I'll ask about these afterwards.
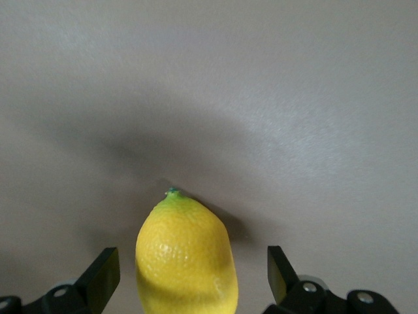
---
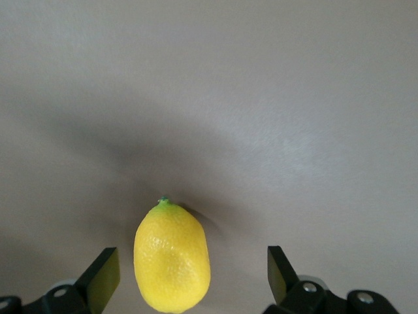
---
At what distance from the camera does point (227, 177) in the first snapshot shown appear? 17.4 centimetres
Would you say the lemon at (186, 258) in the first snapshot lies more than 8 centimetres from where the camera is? yes
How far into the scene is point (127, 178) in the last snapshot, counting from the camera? 22.9 centimetres
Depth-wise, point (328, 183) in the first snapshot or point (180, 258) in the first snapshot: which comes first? point (180, 258) in the first snapshot
